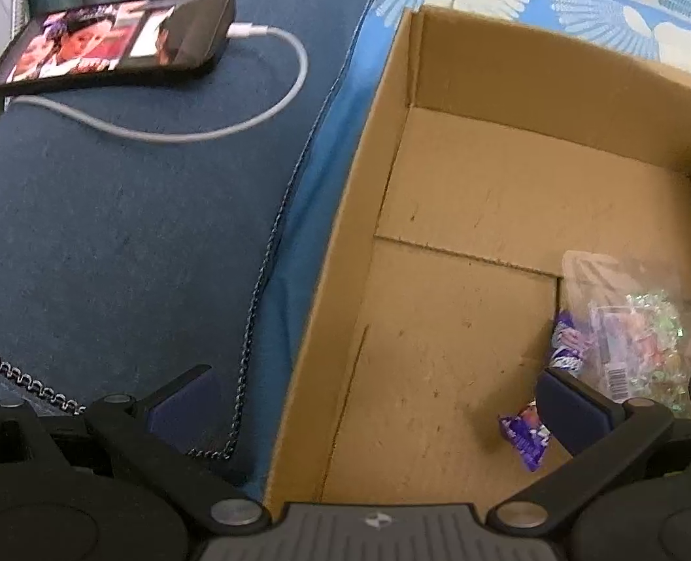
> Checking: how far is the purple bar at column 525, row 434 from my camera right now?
Estimated at 25.4 cm.
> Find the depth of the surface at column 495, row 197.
Maybe 34.0 cm.
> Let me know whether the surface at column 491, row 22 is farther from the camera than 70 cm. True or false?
False
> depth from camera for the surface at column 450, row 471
About 26.2 cm from the camera.
